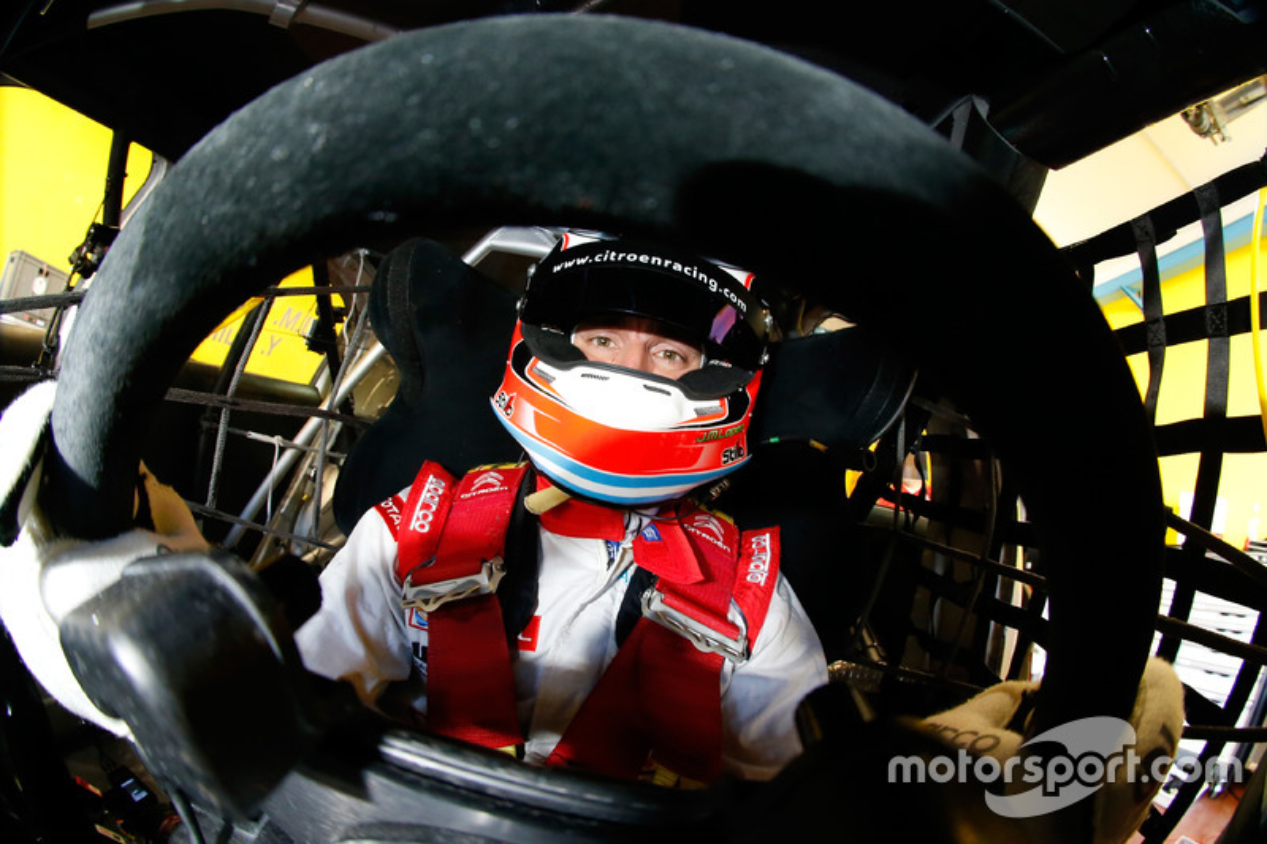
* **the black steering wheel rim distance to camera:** 222 millimeters
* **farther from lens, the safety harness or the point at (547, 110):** the safety harness
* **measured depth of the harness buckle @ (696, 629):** 650 millimeters
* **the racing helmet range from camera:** 647 millimeters
